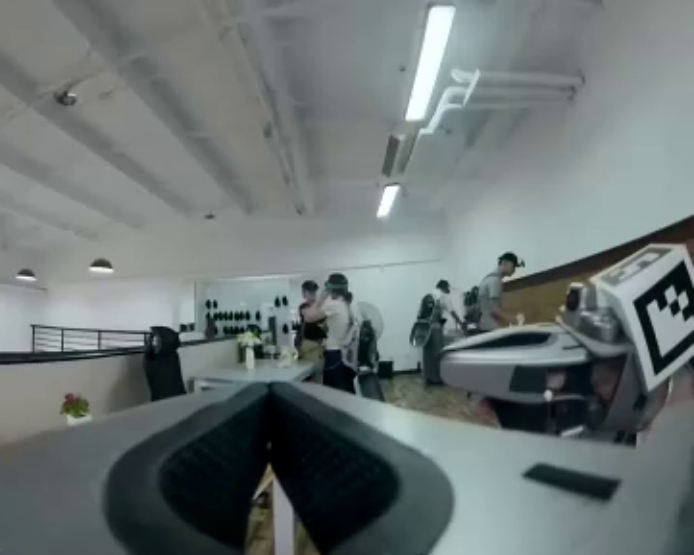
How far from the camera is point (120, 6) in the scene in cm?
124.9

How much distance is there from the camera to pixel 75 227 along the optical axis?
428.9cm

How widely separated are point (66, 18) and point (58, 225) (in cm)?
473.0

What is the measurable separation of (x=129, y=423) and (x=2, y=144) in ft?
17.197

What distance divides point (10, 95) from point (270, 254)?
497.4cm

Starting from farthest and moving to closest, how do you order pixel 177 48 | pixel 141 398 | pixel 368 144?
pixel 368 144 → pixel 177 48 → pixel 141 398

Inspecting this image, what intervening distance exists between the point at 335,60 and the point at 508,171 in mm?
2792

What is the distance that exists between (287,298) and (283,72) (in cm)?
428.7

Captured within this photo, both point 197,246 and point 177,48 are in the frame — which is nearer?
point 177,48

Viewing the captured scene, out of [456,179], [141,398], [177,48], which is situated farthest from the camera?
[456,179]

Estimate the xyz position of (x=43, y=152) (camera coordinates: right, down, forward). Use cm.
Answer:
(-420.4, -174.1, 242.7)

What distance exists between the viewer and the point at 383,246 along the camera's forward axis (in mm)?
6008

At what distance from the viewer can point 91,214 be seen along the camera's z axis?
13.697 ft

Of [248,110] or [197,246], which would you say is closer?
[248,110]

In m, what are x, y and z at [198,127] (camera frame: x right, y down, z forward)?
(-1.787, -1.902, 3.020)

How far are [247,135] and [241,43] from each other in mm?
1658

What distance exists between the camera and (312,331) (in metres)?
3.015

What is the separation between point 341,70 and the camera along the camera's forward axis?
96.39 inches

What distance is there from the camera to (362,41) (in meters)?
2.126

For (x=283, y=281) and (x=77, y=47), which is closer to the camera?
(x=77, y=47)

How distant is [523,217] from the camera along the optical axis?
363.5 centimetres

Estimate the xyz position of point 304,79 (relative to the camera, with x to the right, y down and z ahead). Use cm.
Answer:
(-33.0, -197.2, 250.8)

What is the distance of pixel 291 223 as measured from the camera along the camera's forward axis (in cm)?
588.7
